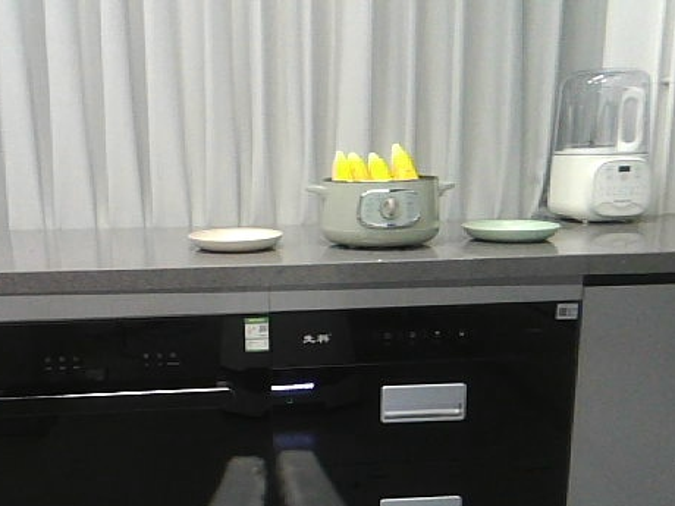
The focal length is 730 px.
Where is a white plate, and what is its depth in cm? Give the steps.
Pixel: (220, 242)
Edges: (191, 239), (278, 239)
Apparent size = 278 - 191 = 87 px
True size ≈ 18.4 cm
Distance from the camera = focal length * true size / apparent size = 730 * 18.4 / 87 = 154.4 cm
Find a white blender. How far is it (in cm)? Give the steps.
Pixel: (599, 175)
Edges: (599, 71), (599, 220)
Apparent size = 220 - 71 = 149 px
True size ≈ 34.9 cm
Distance from the camera = focal length * true size / apparent size = 730 * 34.9 / 149 = 171.0 cm
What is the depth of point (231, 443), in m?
1.34
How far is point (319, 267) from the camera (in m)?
1.28
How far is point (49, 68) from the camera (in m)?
1.80
